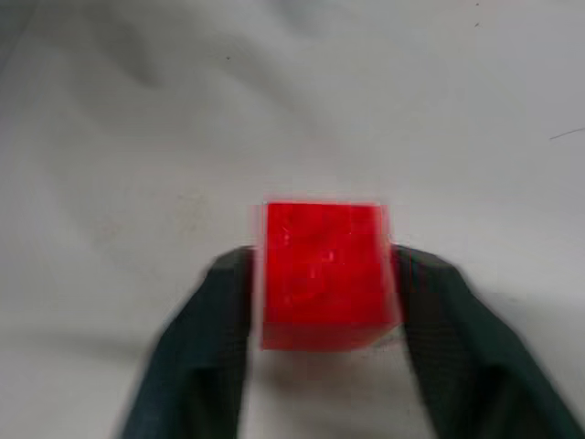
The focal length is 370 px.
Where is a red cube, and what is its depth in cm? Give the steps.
Pixel: (321, 275)
Opposite edges: (263, 275), (393, 278)
Apparent span = √((393 - 263)² + (278 - 275)²) = 130 px
Actual span ≈ 3.3 cm
Depth = focal length × actual span / apparent span = 370 × 3.3 / 130 = 9.4 cm
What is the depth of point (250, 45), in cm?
16.6
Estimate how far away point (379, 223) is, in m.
0.10
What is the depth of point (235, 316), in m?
0.07
